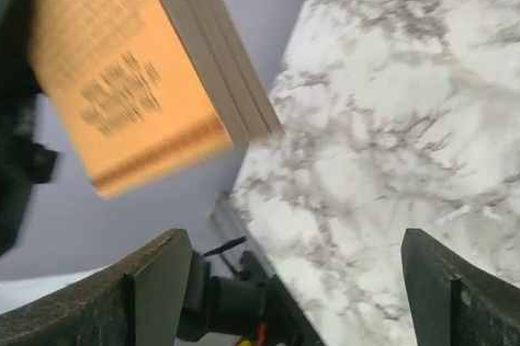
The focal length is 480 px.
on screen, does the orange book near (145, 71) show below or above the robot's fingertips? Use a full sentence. The orange book near (145, 71) appears above the robot's fingertips in the photo.
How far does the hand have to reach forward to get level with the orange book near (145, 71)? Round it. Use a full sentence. Only counting the approach direction, the orange book near (145, 71) is forward of the fingertip plane by 6 cm.
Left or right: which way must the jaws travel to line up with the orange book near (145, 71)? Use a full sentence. The orange book near (145, 71) lies to the gripper's left.
